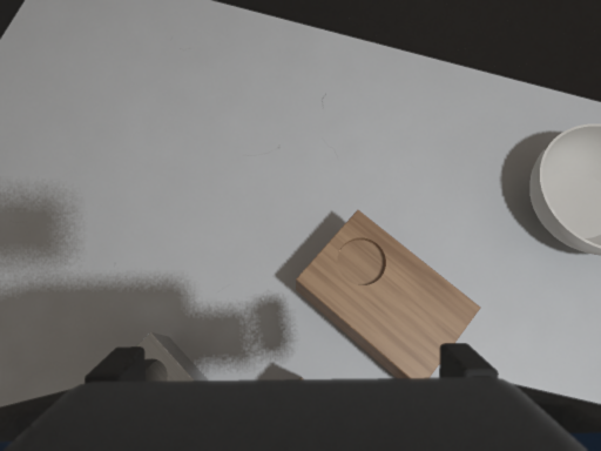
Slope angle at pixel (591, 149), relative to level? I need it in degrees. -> approximately 58°
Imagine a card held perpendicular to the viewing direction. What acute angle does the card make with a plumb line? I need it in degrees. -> approximately 72°
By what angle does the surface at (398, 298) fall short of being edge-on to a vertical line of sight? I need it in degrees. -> approximately 90°
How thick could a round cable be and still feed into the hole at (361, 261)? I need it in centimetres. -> approximately 3 cm
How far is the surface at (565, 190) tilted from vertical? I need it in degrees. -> approximately 90°
